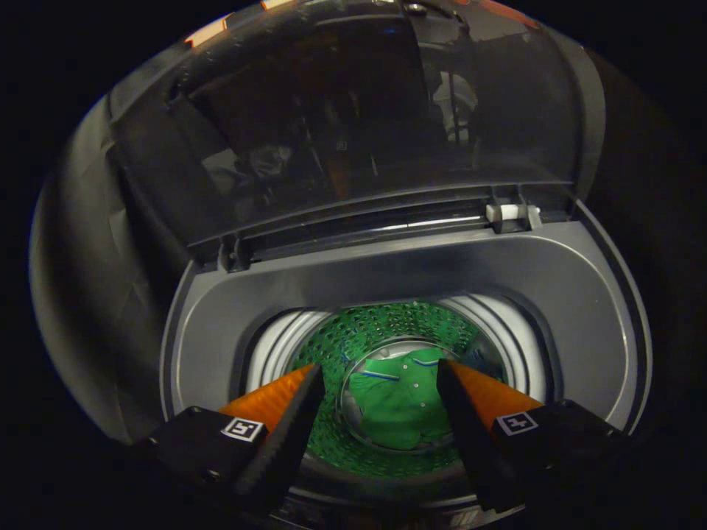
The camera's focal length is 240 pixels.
Quick one: depth of the washing machine near [409, 272]? I need it in inches.
6.8
Quick one: depth of the spot at pixel [548, 302]? I need it in inches.
5.3
Quick one: depth of the grey top deck near [563, 294]? I need it in inches.
4.7
Quick one: depth of the spot at pixel [234, 407]? I need it in inches.
3.4
Quick one: depth of the spot at pixel [210, 190]? I need it in inches.
6.4
Quick one: depth of the spot at pixel [508, 291]? I need it in inches.
6.6
